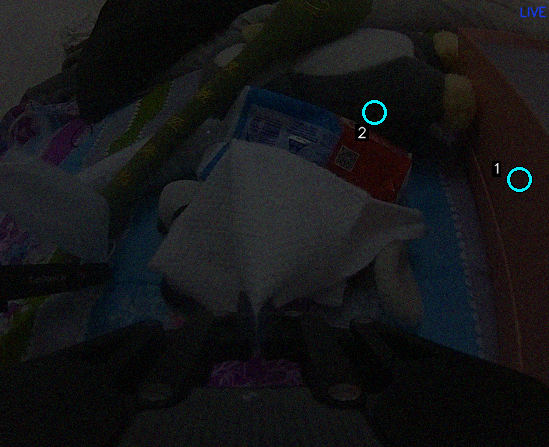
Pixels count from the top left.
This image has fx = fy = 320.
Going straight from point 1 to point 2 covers 129 millimetres.
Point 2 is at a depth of 244 millimetres.
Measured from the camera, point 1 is 156 millimetres away.
